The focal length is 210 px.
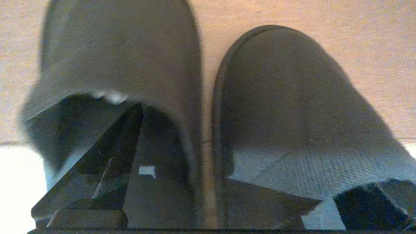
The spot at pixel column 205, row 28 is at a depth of 17.2 centimetres.
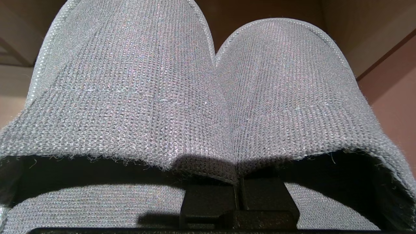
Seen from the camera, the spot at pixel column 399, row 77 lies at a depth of 56.5 centimetres.
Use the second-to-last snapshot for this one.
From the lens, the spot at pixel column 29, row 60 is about 14.2 centimetres away.
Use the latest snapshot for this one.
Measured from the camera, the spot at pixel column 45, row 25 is 81.2 centimetres away.
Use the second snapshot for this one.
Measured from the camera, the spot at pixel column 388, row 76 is 59.8 centimetres away.
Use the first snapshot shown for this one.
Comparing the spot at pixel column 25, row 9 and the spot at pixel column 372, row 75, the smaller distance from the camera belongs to the spot at pixel column 25, row 9.
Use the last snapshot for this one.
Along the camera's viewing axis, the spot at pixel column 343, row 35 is 79.0 centimetres out.
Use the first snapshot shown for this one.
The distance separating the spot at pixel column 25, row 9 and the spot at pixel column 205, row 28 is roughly 13.0 centimetres.
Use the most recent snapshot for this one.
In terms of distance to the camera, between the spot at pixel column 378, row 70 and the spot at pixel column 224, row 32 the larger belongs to the spot at pixel column 224, row 32.
